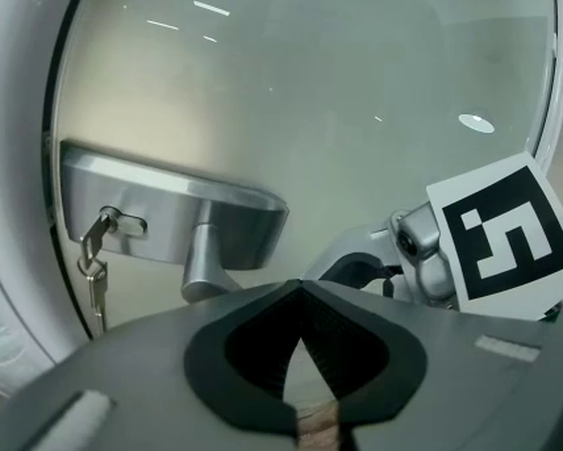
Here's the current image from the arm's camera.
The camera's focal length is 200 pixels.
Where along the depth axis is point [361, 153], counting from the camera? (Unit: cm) 16.2 cm
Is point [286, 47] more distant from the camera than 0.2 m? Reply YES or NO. NO
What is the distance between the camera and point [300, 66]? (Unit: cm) 10.9 cm
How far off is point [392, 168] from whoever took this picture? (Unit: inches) 7.2 in
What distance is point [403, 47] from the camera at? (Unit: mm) 109 mm
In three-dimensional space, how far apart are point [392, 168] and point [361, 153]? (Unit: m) 0.049 m
